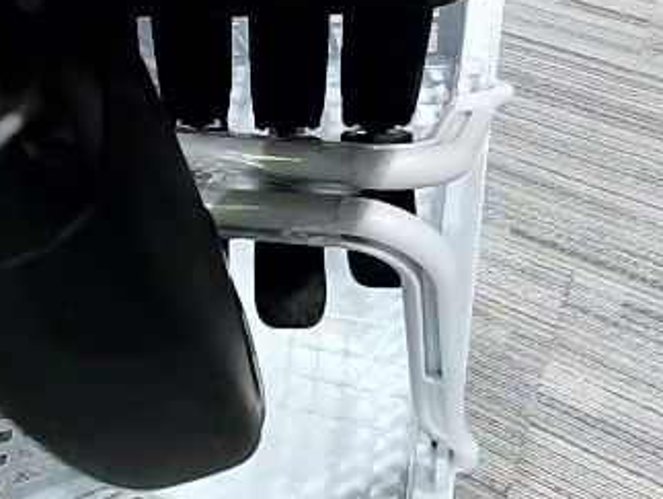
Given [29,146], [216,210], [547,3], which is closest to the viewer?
[29,146]

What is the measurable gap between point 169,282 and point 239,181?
3.9cm

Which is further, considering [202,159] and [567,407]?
[567,407]

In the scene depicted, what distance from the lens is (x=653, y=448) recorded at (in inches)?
25.32

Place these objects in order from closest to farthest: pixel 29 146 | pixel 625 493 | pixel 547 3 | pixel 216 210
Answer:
pixel 29 146, pixel 216 210, pixel 625 493, pixel 547 3

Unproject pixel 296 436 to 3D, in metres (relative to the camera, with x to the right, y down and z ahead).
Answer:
(-0.026, 0.133, 0.453)

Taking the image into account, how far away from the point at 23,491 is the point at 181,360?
33.9 cm

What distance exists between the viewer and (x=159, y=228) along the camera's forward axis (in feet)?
0.205

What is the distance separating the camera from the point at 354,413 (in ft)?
1.501

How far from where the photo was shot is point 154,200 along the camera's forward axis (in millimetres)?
62

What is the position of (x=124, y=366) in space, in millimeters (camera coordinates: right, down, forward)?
(-23, 13, 67)

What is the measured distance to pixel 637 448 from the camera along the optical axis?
642 mm

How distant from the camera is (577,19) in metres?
0.952

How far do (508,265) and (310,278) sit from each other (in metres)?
0.632

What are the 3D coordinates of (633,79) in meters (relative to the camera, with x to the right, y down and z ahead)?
(0.402, -0.233, 0.892)

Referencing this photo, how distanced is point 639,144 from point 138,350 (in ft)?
2.878

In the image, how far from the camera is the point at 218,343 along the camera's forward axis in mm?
77

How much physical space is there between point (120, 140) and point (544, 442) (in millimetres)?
653

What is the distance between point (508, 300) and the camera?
2.344 feet

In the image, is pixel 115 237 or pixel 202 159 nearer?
pixel 115 237

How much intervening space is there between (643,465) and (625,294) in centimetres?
17.7

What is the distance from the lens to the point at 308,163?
0.101 metres
